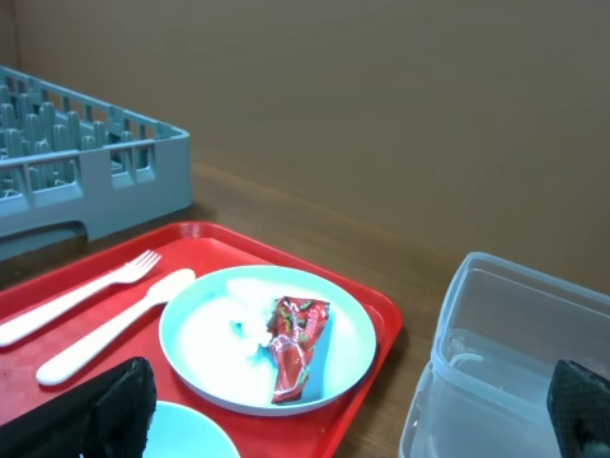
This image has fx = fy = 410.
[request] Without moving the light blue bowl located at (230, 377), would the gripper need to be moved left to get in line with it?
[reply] yes
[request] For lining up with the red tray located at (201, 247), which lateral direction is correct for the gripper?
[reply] left
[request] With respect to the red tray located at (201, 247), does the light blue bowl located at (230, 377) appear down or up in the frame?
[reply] down
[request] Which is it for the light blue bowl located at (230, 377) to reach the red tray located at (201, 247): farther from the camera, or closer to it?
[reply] farther
